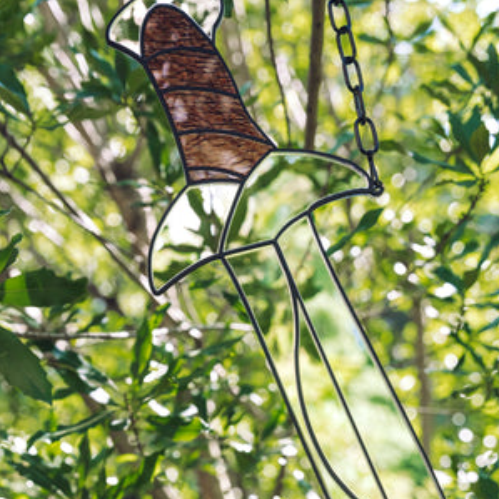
What's farther from the viewpoint: the spot at (174, 424) or the spot at (156, 39)? Answer in a sentence.
Between the spot at (174, 424) and the spot at (156, 39), the object deeper in the scene is the spot at (174, 424).
In this picture, how far from the camera is the stained glass dagger? No need to be exact. Answer in a sentence.
The stained glass dagger is at a depth of 40 cm.
So how far away from us is the brown glass handle at (199, 99) in this picture? No need to be exact. Answer in a sentence.
Seen from the camera, the brown glass handle at (199, 99) lies at a depth of 42 cm.
Estimate how far from the lens the spot at (197, 59) is. No need to be exact. Answer in a sentence.
Looking through the camera, the spot at (197, 59) is about 42 cm away.
From where this photo was taken, how far away is the spot at (192, 399)? No need to be exact. Answer in a sentence.
Seen from the camera, the spot at (192, 399) lies at a depth of 62 cm.
